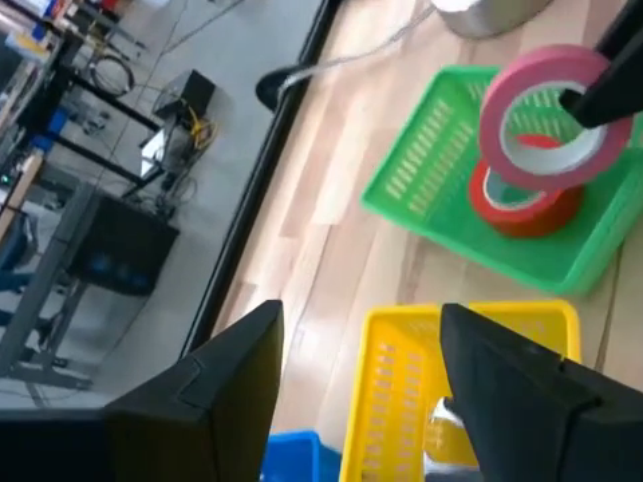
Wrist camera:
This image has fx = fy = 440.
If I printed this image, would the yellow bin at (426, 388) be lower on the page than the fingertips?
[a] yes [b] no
[a] yes
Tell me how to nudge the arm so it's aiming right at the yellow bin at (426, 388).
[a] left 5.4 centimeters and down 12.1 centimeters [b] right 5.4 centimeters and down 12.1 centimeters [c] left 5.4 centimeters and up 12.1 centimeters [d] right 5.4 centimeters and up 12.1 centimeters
[b] right 5.4 centimeters and down 12.1 centimeters
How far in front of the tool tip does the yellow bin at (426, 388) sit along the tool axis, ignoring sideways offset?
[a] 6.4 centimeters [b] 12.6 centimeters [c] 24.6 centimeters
[b] 12.6 centimeters
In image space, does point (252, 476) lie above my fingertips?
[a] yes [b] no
[b] no
